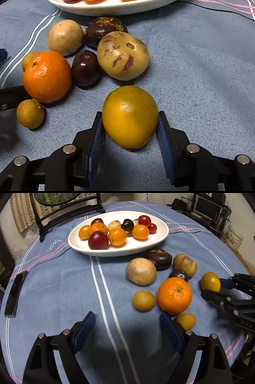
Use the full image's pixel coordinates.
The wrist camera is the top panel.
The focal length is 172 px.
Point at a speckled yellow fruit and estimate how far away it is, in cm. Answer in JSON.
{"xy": [122, 56], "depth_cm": 13.1}
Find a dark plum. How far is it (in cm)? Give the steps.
Pixel: (86, 67)
Edges: (71, 74), (99, 64)
Apparent span = sqrt((99 - 71)^2 + (74 - 64)^2) = 30 px
Physical span: about 2.6 cm
Depth = focal length * physical span / apparent span = 172 * 2.6 / 30 = 14.9 cm
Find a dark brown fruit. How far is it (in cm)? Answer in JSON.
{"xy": [105, 28], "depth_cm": 16.7}
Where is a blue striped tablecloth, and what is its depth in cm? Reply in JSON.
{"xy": [231, 64], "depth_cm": 15.3}
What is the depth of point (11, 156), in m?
0.11
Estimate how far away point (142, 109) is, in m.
0.10
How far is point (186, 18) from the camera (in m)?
0.20
